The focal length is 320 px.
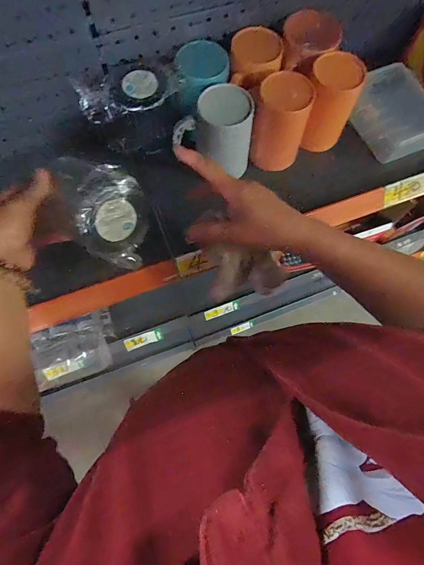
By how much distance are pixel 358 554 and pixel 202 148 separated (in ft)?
1.462

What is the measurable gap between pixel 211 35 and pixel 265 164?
189 mm

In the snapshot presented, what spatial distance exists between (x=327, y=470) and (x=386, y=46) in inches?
26.28

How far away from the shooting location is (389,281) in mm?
329

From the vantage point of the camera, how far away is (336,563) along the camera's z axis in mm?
128

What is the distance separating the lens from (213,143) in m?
0.437

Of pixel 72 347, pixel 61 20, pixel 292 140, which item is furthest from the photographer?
pixel 72 347

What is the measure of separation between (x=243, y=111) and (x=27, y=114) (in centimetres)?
31.6

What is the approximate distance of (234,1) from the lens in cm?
42.1

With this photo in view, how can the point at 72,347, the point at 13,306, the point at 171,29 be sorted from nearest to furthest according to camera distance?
1. the point at 13,306
2. the point at 171,29
3. the point at 72,347

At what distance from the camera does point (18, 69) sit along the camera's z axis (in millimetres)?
413

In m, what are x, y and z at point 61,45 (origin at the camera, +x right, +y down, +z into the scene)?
(-0.189, -0.299, 0.401)

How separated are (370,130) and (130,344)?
2.204 feet

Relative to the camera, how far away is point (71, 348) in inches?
29.56

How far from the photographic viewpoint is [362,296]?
1.136 feet

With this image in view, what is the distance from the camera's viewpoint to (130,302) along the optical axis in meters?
0.835

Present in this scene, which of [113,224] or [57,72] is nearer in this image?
[113,224]

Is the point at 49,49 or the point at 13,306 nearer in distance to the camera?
the point at 13,306

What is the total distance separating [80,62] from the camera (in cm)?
42.2

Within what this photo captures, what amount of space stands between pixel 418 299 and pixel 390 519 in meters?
0.240

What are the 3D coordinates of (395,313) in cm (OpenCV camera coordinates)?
(19.0, 3.2, 33.0)

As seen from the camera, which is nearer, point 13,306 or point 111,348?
point 13,306

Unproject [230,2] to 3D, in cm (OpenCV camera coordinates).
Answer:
(2.4, -37.0, 42.1)
